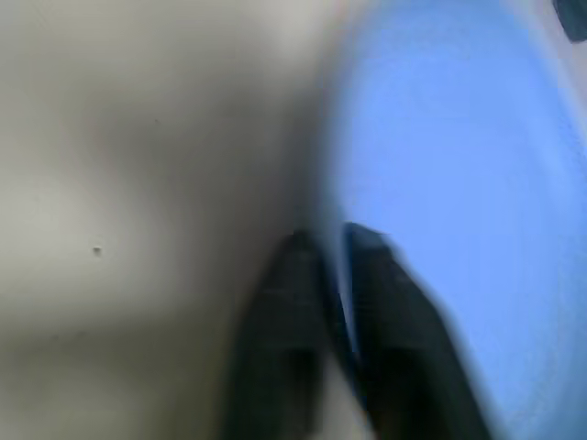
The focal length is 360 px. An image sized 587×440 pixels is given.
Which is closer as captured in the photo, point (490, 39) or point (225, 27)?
point (225, 27)

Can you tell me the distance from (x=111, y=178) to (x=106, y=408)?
0.166 ft

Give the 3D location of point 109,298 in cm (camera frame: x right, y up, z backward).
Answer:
(-4.0, -1.7, -8.0)

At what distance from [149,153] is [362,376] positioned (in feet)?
0.23

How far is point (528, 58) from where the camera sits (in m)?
0.18

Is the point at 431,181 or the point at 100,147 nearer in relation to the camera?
the point at 100,147

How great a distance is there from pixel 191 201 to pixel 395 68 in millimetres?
89

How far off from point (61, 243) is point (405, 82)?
4.78 inches

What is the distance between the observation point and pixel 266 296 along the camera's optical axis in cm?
6.6

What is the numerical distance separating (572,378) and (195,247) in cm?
18.4

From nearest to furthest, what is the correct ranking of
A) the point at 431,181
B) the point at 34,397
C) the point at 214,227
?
1. the point at 34,397
2. the point at 214,227
3. the point at 431,181

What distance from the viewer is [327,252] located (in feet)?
0.29

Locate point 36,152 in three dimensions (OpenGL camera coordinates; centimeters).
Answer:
(-5.5, 1.5, -7.8)

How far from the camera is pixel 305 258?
0.07 m

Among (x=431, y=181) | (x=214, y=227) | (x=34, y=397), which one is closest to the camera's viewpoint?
(x=34, y=397)

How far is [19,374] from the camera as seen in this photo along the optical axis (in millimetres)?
69

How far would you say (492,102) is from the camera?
0.17 m

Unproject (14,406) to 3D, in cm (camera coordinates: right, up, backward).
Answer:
(-5.2, -3.5, -6.7)

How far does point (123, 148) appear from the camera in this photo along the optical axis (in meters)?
0.09

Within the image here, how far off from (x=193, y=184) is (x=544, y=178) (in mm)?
189

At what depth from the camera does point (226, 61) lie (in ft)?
0.35

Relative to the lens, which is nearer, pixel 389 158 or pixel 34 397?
pixel 34 397

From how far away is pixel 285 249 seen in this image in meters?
0.08
